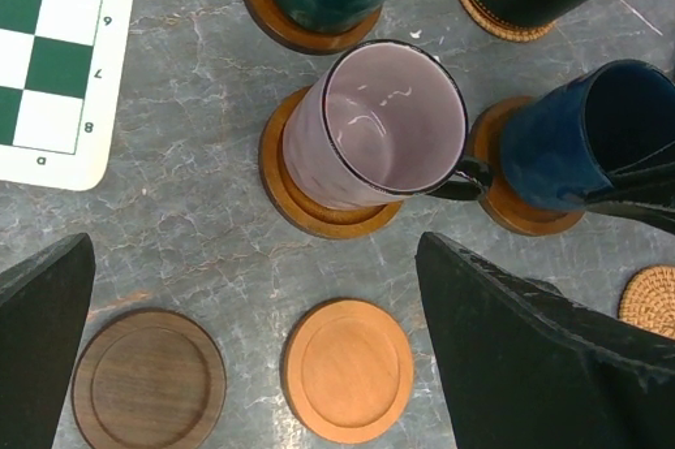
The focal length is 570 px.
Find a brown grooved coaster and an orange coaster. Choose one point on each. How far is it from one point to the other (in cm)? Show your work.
Brown grooved coaster: at (150, 371), depth ≈ 33.3 cm
Orange coaster: at (347, 354), depth ≈ 36.6 cm
Difference in the image plane ≈ 12.1 cm
Depth difference = 36.6 - 33.3 = 3.3 cm
Total distance = √(difference in the image plane² + depth difference²) = √(12.1² + 3.3²) = 12.5 cm
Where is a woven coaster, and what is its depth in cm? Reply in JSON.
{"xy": [669, 309], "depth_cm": 44.3}
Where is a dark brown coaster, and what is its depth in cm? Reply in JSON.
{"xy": [534, 221], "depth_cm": 41.8}
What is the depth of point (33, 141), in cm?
34.5
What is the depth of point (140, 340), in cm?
33.4
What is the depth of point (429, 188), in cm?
30.4
